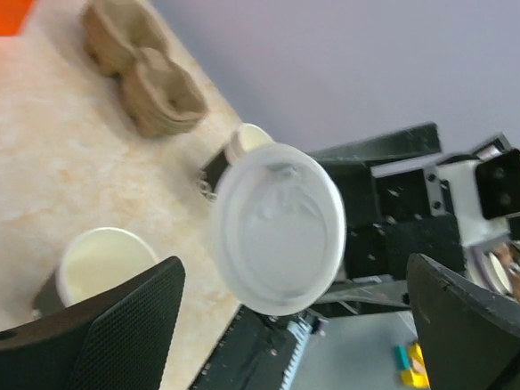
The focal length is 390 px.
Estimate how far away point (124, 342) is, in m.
0.096
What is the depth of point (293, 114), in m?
0.850
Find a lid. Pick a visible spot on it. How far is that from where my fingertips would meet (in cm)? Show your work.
Where the fingertips would meet: pixel (294, 263), depth ≈ 14.9 cm
Lid: pixel (279, 220), depth ≈ 20.0 cm
Ahead = object depth - fingertip depth = 20.0 - 14.9 = 5.1 cm
Right of the fingertips ≈ -0.8 cm
Down from the fingertips ≈ -1.6 cm
Distance = √(ahead² + right² + down²) = √(5.1² + (-0.8)² + (-1.6)²) = 5.4 cm
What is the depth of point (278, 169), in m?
0.200
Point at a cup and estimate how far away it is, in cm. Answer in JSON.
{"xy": [109, 254], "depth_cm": 35.1}
